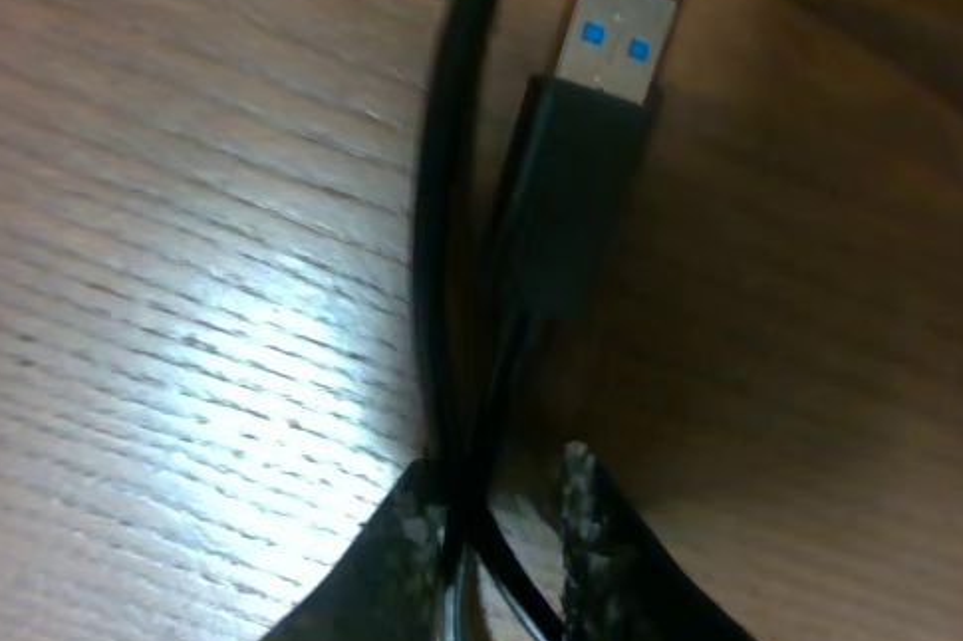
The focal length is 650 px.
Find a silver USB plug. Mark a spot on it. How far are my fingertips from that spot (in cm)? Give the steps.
Where the fingertips would meet: pixel (485, 529), depth: about 9.5 cm
Silver USB plug: pixel (622, 14), depth: about 7.6 cm
Ahead = object depth - fingertip depth = 7.6 - 9.5 = -1.9 cm
Right of the fingertips: about 1.6 cm
Down from the fingertips: about -6.8 cm
Distance = sqrt(ahead^2 + right^2 + down^2) = sqrt((-1.9)^2 + 1.6^2 + (-6.8)^2) = 7.2 cm
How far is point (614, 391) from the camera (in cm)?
9.0
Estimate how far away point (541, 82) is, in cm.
7.8
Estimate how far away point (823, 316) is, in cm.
8.6
